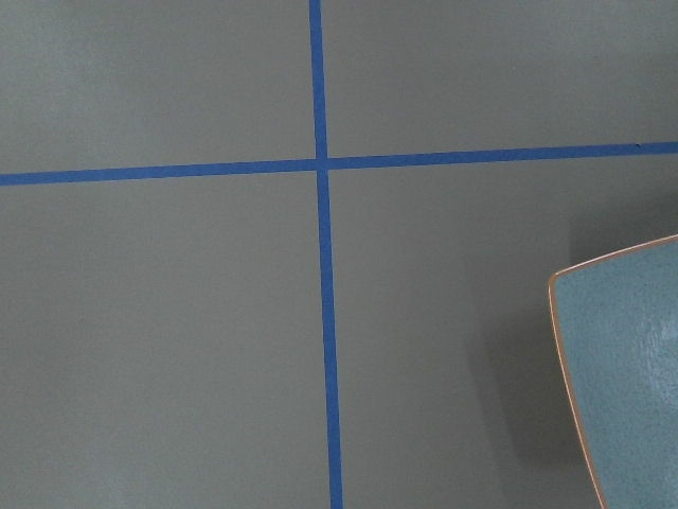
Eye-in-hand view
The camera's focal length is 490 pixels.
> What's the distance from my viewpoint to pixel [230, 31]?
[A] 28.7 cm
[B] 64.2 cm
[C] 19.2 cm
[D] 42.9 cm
[D]
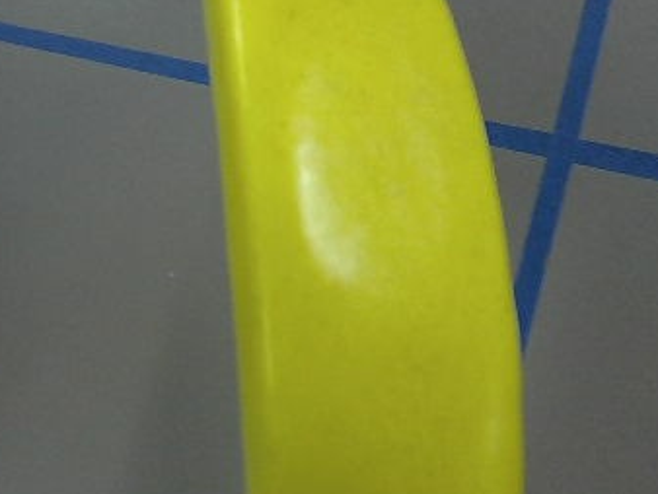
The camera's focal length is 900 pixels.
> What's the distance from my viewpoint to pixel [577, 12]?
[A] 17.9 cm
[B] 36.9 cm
[B]
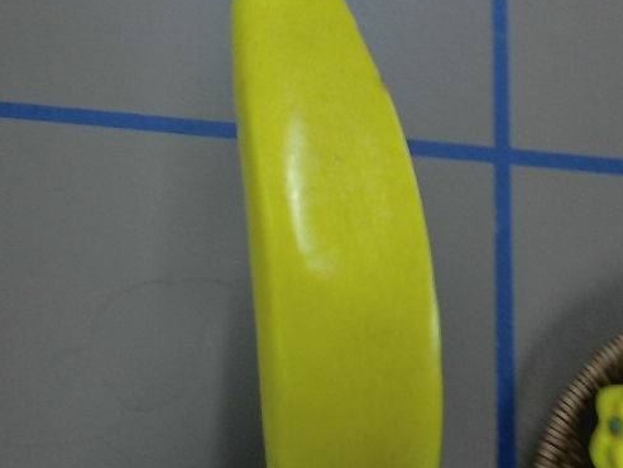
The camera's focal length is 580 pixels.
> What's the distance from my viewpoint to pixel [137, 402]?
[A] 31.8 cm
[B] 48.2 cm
[A]
